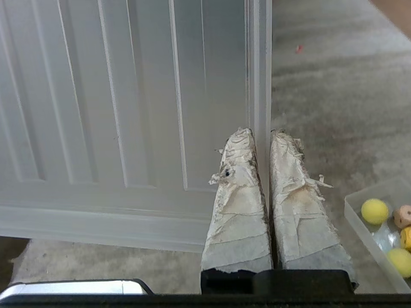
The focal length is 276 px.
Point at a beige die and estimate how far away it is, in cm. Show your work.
Position in the image: (405, 216)
Edge pixels: (403, 205), (409, 226)
Span in the image = √((409 - 403)² + (226 - 205)²) = 22 px
Real span ≈ 5.1 cm
Distance = focal length · real span / span in the image = 276 · 5.1 / 22 = 64.0 cm
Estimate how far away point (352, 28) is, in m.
1.408
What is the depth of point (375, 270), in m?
0.660
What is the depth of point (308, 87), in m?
1.137
